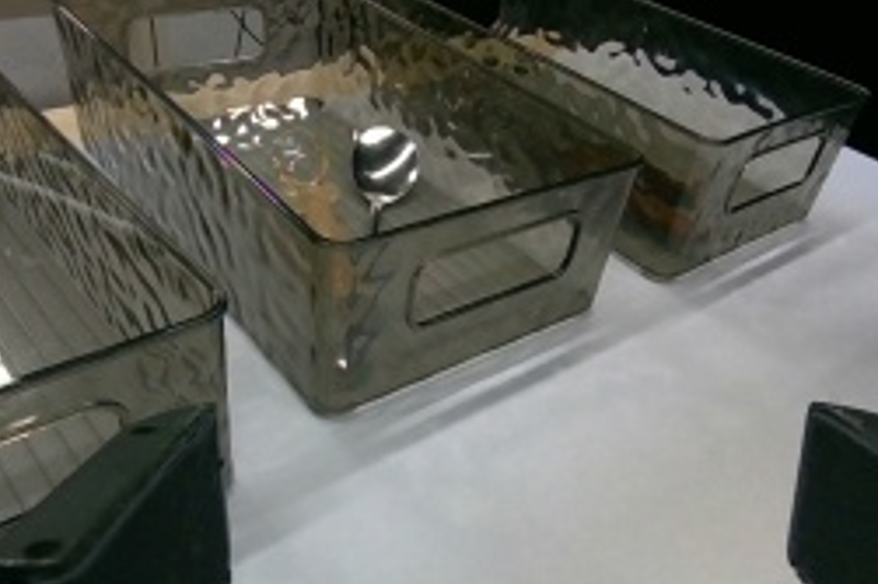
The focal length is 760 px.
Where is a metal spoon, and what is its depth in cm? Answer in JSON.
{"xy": [386, 155], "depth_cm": 38.8}
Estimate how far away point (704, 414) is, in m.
0.314
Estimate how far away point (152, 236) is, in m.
0.228
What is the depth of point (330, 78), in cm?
47.1
